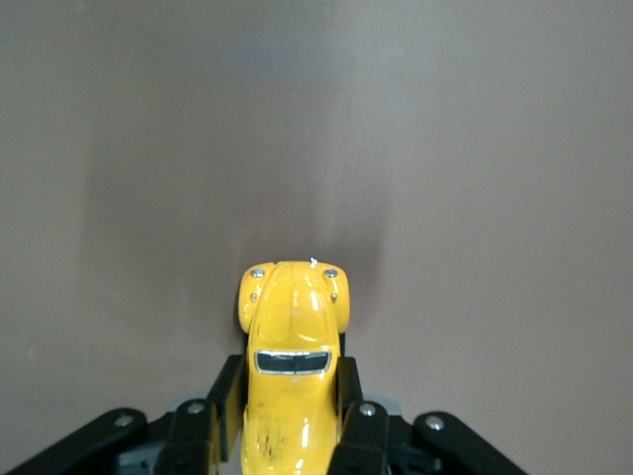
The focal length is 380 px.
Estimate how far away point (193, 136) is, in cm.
17.7
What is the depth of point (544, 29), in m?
0.189
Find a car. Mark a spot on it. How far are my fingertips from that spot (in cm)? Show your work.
Where the fingertips would meet: pixel (293, 378), depth: about 16.4 cm
Car: pixel (293, 366), depth: about 14.4 cm
Forward = object depth - fingertip depth = 14.4 - 16.4 = -2.0 cm
Right of the fingertips: about 0.1 cm
Down from the fingertips: about -1.2 cm
Distance = sqrt(forward^2 + right^2 + down^2) = sqrt((-2.0)^2 + 0.1^2 + (-1.2)^2) = 2.3 cm
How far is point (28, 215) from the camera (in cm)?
17.1
